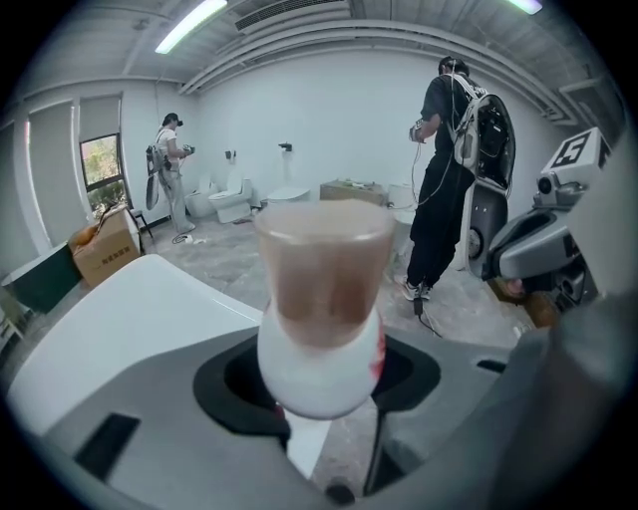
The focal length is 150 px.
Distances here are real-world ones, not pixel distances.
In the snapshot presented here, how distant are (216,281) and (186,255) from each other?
714 mm

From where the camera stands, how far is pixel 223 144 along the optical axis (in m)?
2.25

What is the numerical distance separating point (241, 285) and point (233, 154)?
2585mm

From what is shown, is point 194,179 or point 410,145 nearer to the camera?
point 410,145

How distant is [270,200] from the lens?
63.64 inches

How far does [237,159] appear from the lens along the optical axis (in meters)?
2.33

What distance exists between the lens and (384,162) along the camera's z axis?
1698 mm

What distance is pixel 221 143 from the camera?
225.2cm

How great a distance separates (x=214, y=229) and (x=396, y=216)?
7.923ft

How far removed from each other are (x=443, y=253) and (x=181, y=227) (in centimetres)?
319.1

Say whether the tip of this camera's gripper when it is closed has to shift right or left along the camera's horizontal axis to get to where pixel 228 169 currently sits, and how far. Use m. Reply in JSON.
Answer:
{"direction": "left", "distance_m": 1.756}

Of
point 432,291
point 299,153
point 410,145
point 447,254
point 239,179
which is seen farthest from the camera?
point 239,179

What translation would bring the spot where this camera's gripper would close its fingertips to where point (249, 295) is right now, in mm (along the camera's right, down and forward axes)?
(-508, 265, 915)

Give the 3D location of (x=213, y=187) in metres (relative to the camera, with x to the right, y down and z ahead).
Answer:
(-2.018, -1.251, 2.449)

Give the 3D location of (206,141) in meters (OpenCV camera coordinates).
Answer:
(-2.334, -2.323, 2.305)

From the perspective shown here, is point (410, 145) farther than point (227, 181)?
No

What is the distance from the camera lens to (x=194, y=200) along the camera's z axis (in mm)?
2152

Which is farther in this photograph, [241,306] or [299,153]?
[299,153]

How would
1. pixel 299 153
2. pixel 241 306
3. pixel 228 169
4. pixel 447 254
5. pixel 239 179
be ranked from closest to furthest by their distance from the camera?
pixel 241 306, pixel 447 254, pixel 299 153, pixel 239 179, pixel 228 169

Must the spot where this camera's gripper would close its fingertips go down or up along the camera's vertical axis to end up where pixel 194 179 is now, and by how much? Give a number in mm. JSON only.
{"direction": "up", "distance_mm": 1642}

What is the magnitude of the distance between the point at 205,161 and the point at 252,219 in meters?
2.00

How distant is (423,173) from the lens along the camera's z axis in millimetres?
1535

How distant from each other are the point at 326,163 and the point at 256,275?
175.1cm

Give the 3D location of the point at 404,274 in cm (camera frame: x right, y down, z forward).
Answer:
(86.4, 22.5, 137.9)

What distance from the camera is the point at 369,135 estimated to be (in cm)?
159.5

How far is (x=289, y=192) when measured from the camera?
184.3cm

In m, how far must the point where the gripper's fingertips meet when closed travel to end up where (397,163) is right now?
2.20
